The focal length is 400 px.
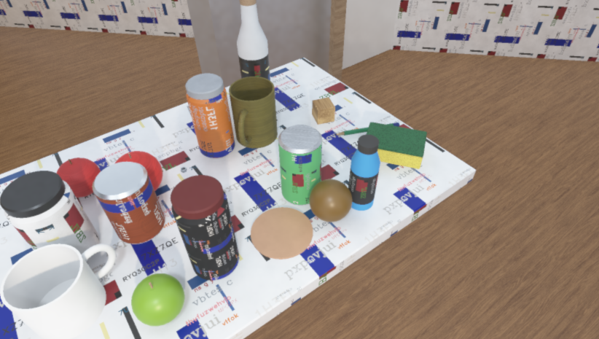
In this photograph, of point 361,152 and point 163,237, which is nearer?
point 361,152

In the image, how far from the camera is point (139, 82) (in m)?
2.65

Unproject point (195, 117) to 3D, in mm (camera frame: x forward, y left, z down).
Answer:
(678, 177, -89)

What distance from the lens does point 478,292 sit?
1541 millimetres

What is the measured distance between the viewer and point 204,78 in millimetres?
672

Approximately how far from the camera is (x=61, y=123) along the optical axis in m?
2.34

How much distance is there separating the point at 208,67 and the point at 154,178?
1.29m

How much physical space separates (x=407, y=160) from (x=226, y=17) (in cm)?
116.5

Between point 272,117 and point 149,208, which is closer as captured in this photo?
point 149,208

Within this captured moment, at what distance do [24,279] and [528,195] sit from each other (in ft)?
6.53

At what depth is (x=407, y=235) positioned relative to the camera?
1.74 metres

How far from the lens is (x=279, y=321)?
1.47 m

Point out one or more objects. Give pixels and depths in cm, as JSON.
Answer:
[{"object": "mug", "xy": [253, 111], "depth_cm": 70.3}, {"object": "jar", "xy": [210, 114], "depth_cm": 66.9}, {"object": "bottle", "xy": [252, 41], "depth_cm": 75.2}, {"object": "ball", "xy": [330, 200], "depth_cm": 58.9}]

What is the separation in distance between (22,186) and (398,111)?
83.51 inches

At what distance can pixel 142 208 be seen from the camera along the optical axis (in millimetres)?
566

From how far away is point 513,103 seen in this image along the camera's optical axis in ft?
7.93

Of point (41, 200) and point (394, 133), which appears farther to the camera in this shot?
point (394, 133)

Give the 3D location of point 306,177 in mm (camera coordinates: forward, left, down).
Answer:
(611, -10, 12)
